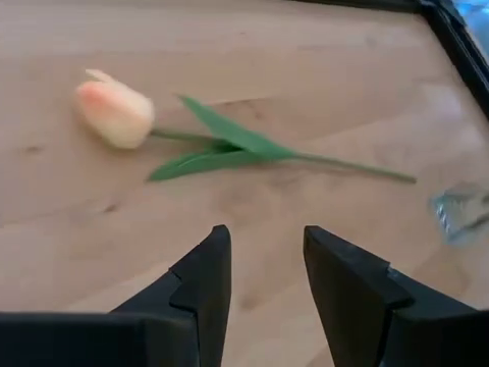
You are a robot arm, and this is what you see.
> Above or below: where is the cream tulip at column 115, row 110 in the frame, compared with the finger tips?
above
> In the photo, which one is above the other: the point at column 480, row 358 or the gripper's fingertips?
the gripper's fingertips
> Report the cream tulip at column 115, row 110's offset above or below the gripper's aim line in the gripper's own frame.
up: 32 millimetres
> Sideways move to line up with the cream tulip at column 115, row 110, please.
left: 79 millimetres
